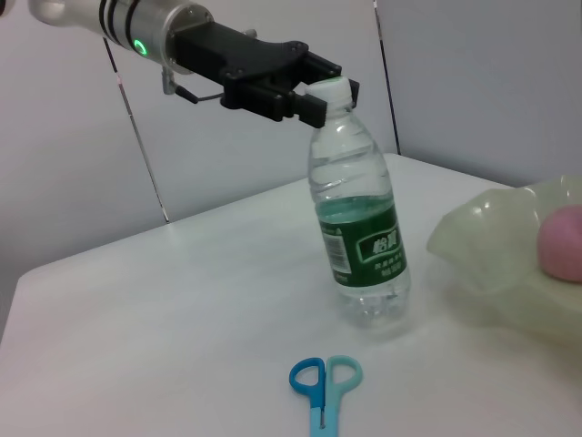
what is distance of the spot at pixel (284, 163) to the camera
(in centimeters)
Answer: Its depth is about 88.9 cm.
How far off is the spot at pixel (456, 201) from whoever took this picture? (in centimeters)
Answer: Looks like 67.0 cm.
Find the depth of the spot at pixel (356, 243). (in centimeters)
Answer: The camera is 40.3 cm from the spot at pixel (356, 243).
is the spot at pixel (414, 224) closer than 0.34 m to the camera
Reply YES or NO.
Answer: NO.
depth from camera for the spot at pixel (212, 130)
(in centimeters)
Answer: Close to 83.8 cm.
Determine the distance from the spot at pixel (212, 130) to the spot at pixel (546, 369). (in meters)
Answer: Best guess: 0.602 m.
